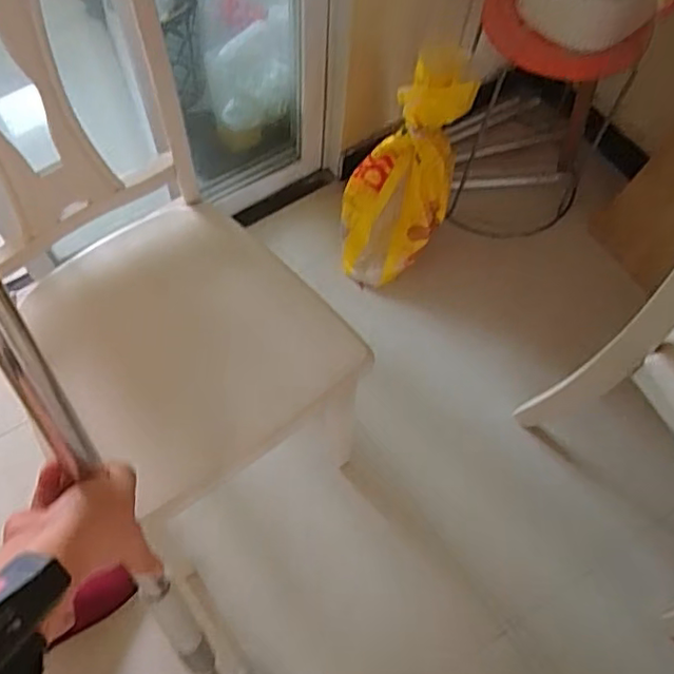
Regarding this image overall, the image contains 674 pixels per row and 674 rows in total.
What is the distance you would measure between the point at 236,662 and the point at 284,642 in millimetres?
89

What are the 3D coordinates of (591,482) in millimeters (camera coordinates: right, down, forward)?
(475, 275, 1251)

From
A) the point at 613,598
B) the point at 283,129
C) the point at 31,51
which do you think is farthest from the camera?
the point at 283,129

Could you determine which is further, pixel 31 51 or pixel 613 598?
pixel 613 598

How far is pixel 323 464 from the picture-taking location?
4.139 ft

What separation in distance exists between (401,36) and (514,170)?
0.438 m

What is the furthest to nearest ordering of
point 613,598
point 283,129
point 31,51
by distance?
1. point 283,129
2. point 613,598
3. point 31,51

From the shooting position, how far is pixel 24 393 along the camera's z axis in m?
0.367

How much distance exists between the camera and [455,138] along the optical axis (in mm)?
1648

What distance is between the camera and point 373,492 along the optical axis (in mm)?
1237

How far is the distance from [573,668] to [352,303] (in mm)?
805

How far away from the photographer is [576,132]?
5.296 ft

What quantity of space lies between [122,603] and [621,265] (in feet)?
4.046

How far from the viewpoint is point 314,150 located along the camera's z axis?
1537mm

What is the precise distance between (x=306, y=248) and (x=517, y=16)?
0.603 metres

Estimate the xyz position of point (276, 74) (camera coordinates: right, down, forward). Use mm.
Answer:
(-130, -556, 1352)

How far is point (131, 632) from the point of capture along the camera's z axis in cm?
109.3

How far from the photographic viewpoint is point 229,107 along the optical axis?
54.38 inches

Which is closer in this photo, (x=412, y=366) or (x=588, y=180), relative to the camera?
(x=412, y=366)

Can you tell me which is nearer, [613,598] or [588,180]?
[613,598]

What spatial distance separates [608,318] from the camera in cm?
136.9

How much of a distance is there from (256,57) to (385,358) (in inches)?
27.08

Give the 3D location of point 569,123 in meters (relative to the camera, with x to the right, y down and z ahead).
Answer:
(0.557, -0.517, 1.622)
